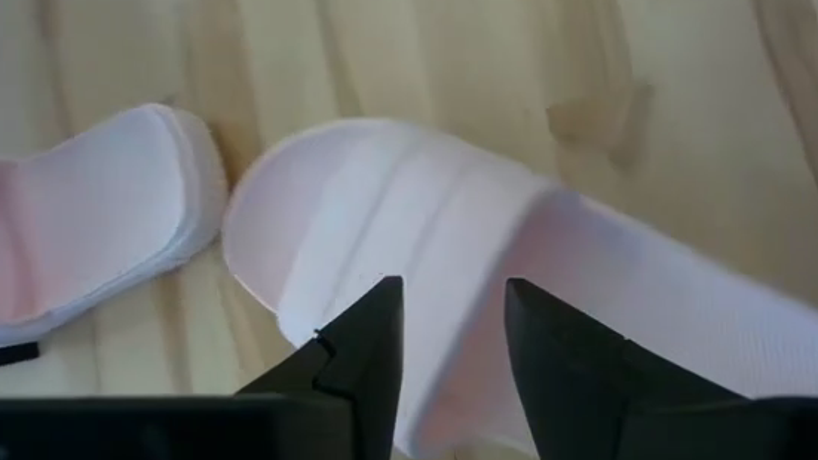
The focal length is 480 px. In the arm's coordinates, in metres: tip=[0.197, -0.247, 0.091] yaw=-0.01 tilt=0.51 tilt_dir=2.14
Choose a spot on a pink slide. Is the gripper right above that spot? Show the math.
Pink slide: pixel (66, 223)
Spot straight below the gripper: (508, 272)
Error right in the image: about -0.249 m
Error up in the image: about 0.026 m
Image right, in the arm's axes = (cos(yaw), sin(yaw)) = (cos(-0.01), sin(-0.01)) = (1.000, -0.010)
Image up, in the arm's axes = (-sin(yaw), cos(yaw)) = (0.010, 1.000)
Move = error right * image right + error up * image up = -0.249 * (1.000, -0.010) + 0.026 * (0.010, 1.000) = (-0.249, 0.028) m
Goal = tip + move = (0.197, -0.247) + (-0.249, 0.028) = (-0.052, -0.219) m
Length of the move = sqrt((-0.249)^2 + 0.028^2) = 0.251 m
Lined up (within 0.02 m)? 0.251 >= 0.02, so no
